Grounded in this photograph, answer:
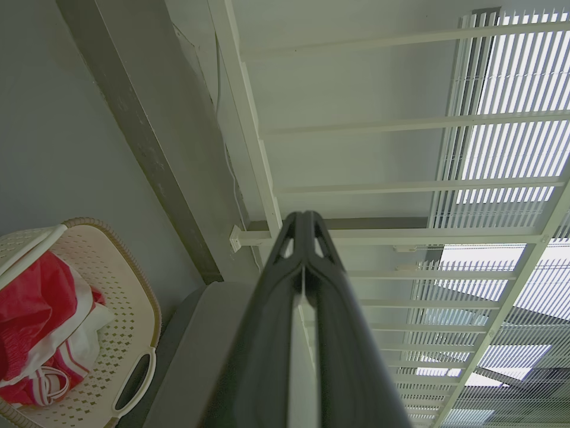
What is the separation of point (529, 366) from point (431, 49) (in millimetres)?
1866

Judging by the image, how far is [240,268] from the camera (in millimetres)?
1117

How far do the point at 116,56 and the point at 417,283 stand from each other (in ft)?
3.98

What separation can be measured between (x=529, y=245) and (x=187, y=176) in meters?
1.08

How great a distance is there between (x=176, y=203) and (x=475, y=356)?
1.41 meters

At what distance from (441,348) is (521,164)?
36.02 inches

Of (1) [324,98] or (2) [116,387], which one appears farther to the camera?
(1) [324,98]

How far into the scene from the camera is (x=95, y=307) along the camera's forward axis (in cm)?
51.5

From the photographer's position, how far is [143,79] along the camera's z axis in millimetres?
605

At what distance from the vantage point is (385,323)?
1.38 m

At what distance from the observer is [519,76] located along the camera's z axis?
756 millimetres

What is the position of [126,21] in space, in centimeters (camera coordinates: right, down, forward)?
(-31.6, -38.4, 55.5)

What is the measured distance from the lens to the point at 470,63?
0.76 m

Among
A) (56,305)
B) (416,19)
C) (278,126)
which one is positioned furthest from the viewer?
(278,126)

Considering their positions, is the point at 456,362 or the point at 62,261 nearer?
the point at 62,261

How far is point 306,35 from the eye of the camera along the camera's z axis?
801 millimetres

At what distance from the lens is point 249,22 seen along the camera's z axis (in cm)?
79.5

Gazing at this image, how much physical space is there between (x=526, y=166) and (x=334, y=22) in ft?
2.50

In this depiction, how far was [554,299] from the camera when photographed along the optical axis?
4.125ft

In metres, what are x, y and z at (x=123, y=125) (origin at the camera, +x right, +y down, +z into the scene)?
(-0.355, -0.194, 0.629)

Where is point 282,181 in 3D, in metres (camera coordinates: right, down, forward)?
(-0.011, -0.134, 1.178)

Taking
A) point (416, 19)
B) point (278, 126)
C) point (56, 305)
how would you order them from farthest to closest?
point (278, 126) > point (416, 19) > point (56, 305)

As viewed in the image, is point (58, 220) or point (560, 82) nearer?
point (58, 220)
